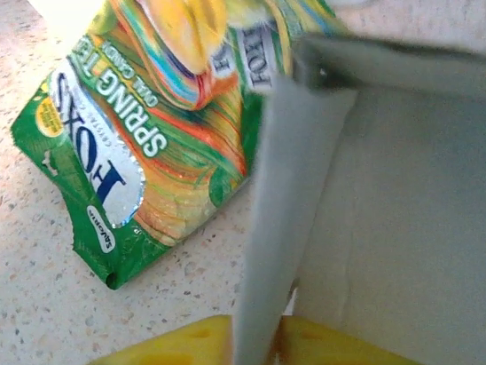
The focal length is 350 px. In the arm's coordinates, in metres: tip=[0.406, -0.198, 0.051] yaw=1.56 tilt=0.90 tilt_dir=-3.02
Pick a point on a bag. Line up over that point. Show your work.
Bag: at (145, 156)
Where the gripper would land: (273, 343)
Error right in the picture ~ -0.049 m
Error up in the picture ~ 0.069 m
Picture right, in the arm's axes = (cos(yaw), sin(yaw)) = (cos(1.56), sin(1.56)) = (0.011, 1.000)
Picture up, in the arm's axes = (-sin(yaw), cos(yaw)) = (-1.000, 0.011)
Move = error right * picture right + error up * picture up = -0.049 * (0.011, 1.000) + 0.069 * (-1.000, 0.011) = (-0.070, -0.048) m
Target = tip + move = (0.406, -0.198) + (-0.070, -0.048) = (0.336, -0.246) m
Distance to move = sqrt((-0.070)**2 + (-0.048)**2) = 0.085 m
Lined up already (within 0.02 m)? 0.085 >= 0.02, so no
